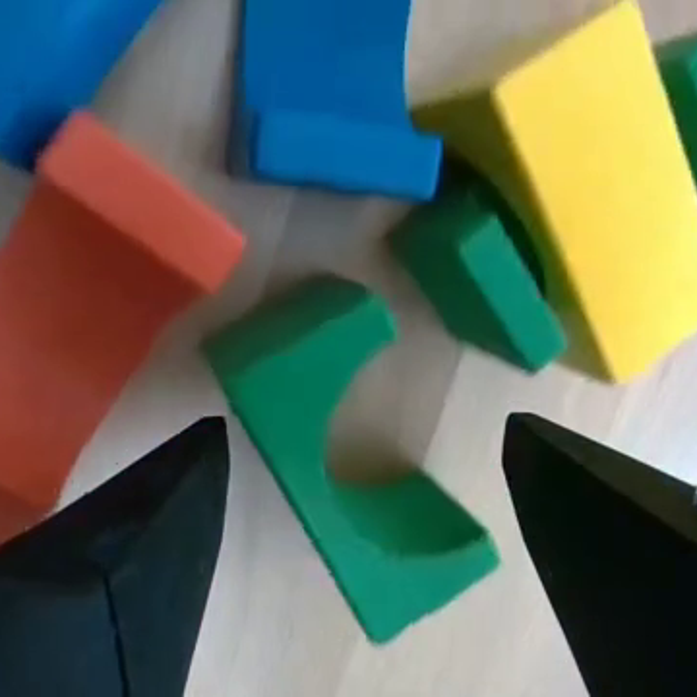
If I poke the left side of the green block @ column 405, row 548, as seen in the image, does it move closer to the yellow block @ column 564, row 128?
yes

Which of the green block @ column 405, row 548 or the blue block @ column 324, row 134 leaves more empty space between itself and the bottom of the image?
the blue block

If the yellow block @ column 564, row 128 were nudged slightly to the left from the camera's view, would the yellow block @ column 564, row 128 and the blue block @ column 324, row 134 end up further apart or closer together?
closer together

